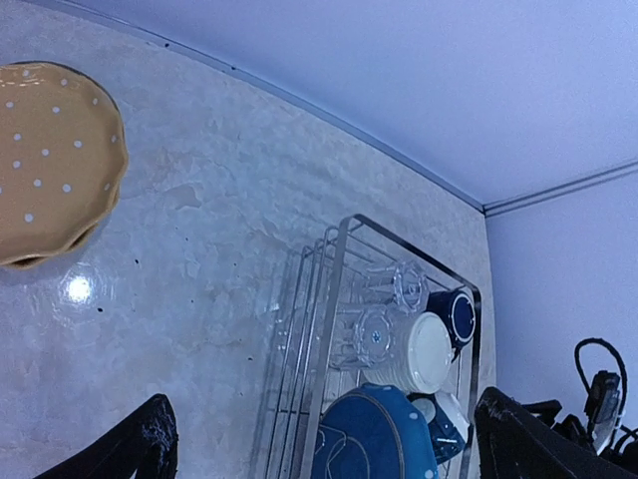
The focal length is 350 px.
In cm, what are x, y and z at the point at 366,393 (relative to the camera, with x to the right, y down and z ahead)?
(4.5, 14.8, 31.6)

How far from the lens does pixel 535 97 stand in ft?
1.58

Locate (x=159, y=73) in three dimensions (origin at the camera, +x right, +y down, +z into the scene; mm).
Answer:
(-194, -201, 362)

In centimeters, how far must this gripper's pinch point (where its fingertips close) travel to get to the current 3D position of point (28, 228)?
25.4

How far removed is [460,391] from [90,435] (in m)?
0.64

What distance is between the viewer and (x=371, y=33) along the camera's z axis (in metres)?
0.40

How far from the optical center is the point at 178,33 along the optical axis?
396 millimetres

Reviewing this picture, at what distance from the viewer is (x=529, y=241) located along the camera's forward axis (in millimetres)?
840

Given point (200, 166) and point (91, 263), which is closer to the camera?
point (91, 263)

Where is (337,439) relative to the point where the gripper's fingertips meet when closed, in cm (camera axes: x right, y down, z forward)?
(1.7, 15.5, 23.1)

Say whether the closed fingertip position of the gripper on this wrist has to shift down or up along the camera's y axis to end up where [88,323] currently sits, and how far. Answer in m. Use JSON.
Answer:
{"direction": "down", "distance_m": 0.025}

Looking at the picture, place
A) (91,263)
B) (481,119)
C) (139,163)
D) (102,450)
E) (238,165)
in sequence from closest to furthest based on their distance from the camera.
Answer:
(102,450)
(91,263)
(139,163)
(238,165)
(481,119)

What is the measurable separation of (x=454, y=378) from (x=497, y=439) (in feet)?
2.05

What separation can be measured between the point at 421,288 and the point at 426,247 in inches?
9.77

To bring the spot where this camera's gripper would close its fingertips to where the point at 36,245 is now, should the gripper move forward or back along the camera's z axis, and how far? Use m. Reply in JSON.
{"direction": "forward", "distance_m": 0.107}

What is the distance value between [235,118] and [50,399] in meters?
0.38

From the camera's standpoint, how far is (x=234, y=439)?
32.7 centimetres

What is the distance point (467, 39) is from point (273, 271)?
1.307 ft

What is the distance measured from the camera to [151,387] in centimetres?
28.9

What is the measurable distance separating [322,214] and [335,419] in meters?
0.27

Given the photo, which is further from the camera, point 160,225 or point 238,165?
point 238,165

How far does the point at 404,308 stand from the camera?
38.3 cm

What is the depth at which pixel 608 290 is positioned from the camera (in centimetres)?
63.9

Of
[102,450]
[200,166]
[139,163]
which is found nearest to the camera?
[102,450]

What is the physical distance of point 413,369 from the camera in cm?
37.5

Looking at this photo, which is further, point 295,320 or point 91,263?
point 295,320

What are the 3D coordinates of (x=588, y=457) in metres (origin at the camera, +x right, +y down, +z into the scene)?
(0.057, 0.046, 0.049)
